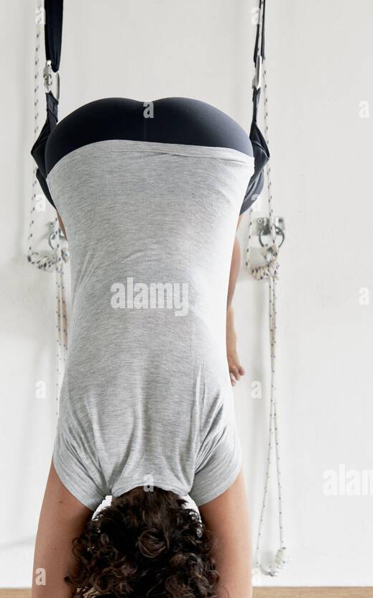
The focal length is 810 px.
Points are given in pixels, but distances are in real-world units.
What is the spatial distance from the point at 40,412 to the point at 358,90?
1.28 metres

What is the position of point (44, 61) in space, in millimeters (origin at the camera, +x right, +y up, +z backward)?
(-399, 664, -2287)

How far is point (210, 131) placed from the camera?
1.42 metres

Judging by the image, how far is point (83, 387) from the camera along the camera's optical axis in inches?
51.6

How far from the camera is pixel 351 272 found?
236cm

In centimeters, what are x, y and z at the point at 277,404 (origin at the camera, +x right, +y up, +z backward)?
(26, -30, -233)

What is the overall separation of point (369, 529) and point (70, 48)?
5.28 feet

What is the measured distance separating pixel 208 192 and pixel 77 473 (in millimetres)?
518

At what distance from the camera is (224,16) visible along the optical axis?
91.6 inches

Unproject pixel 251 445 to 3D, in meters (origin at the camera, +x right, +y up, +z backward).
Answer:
(0.19, -0.42, -2.33)

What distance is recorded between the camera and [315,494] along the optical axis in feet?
7.65

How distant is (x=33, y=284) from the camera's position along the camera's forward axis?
7.58 ft

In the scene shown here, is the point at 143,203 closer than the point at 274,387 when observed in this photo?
Yes

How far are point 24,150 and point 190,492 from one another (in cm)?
129

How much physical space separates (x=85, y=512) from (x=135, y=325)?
328mm

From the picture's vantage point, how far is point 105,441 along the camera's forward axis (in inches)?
50.6

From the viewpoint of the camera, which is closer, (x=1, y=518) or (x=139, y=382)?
(x=139, y=382)

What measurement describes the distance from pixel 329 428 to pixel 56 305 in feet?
2.81

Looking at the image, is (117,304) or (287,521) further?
(287,521)

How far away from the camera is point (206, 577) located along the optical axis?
1.27 meters

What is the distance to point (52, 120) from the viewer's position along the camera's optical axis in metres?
1.62
